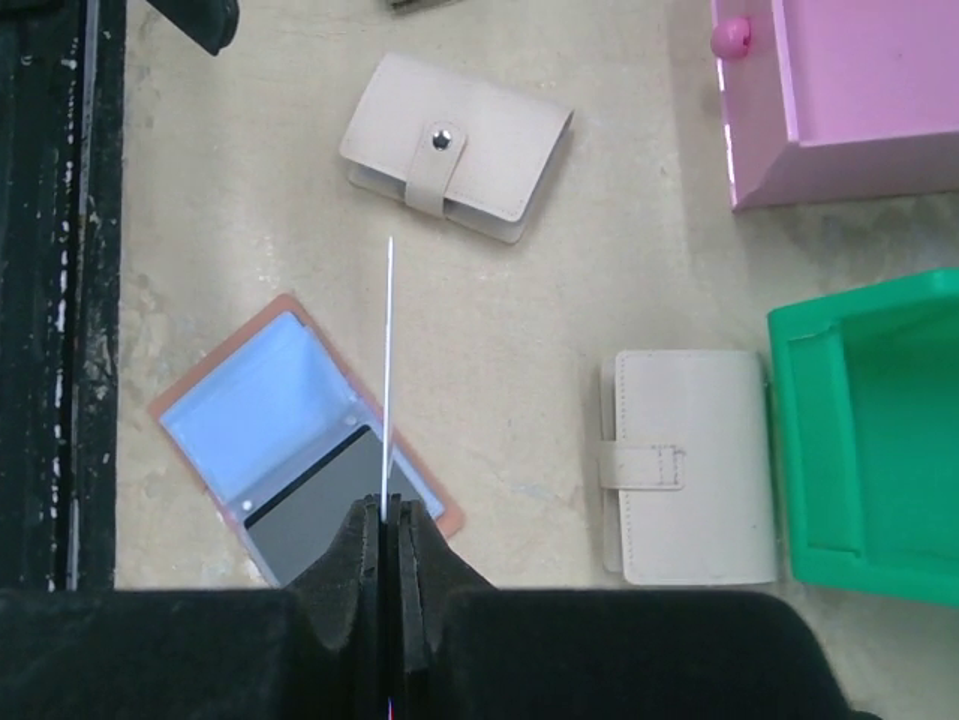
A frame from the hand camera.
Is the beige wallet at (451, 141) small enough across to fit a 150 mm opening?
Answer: Yes
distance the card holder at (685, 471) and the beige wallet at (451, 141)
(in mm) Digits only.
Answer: 195
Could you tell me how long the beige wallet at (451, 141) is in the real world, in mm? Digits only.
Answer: 104
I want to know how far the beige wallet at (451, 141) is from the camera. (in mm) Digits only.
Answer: 330
